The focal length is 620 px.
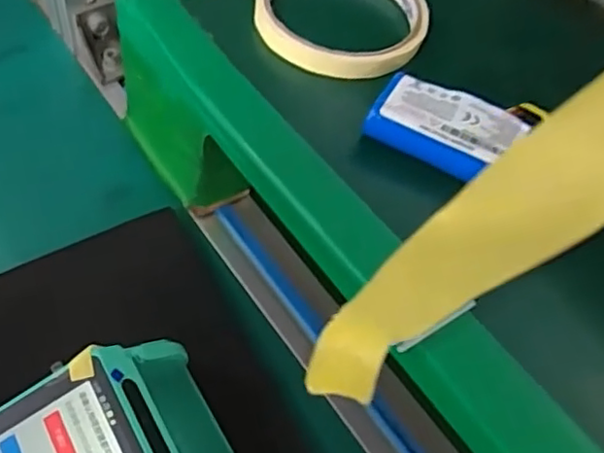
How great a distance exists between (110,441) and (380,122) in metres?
0.177

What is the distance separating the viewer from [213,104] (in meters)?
0.292

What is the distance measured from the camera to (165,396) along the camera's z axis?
29.4 centimetres

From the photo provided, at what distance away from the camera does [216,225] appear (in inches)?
14.99

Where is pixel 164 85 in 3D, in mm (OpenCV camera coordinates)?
(-74, -75, 323)

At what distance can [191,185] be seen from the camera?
357 mm

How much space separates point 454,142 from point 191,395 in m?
0.167

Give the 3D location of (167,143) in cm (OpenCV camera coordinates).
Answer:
(-8.0, -4.8, 35.3)

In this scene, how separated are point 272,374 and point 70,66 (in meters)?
0.267

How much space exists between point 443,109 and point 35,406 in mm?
216

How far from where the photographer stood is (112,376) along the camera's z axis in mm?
242

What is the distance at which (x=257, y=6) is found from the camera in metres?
0.325

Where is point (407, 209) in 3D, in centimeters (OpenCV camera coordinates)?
(4.9, -0.8, 31.4)

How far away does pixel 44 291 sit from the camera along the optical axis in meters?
0.330

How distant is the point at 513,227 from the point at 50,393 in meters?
0.231

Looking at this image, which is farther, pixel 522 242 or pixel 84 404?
pixel 84 404

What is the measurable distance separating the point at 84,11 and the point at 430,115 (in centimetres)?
26.6

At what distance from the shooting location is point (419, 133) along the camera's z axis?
27.7cm

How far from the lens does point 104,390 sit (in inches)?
9.47
